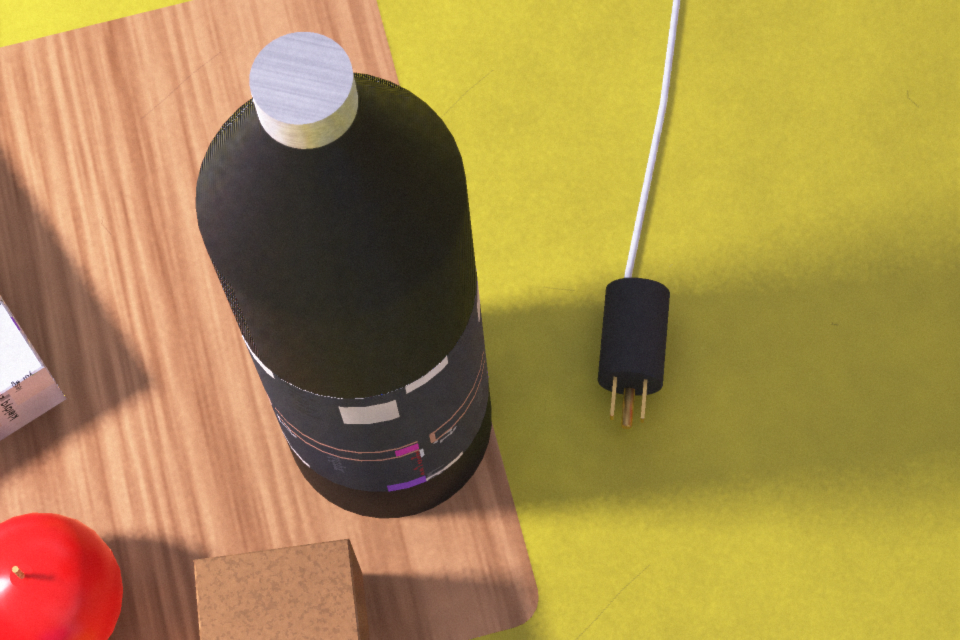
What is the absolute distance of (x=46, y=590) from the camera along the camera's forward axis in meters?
0.801

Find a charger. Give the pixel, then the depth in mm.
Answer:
[633, 342], 858 mm

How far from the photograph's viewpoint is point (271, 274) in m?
0.643

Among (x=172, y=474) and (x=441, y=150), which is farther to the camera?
(x=172, y=474)

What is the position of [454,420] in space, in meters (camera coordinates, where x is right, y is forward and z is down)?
(-0.010, 0.791, 0.039)

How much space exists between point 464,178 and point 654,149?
10.65 inches

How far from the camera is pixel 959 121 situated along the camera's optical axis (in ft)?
3.028

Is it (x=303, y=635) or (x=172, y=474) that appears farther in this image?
(x=172, y=474)

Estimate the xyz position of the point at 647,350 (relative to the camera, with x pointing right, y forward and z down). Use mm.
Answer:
(70, 858, 13)

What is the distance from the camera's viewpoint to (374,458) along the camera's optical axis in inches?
31.03

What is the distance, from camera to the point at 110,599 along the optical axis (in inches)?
32.20

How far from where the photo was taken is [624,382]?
867 mm

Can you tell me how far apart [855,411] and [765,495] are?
0.054 metres

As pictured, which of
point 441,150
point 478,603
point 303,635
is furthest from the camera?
point 478,603

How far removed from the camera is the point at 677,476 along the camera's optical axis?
0.869m

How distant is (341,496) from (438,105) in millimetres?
195

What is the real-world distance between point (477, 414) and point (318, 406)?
0.101m

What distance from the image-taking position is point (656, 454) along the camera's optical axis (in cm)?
87.3
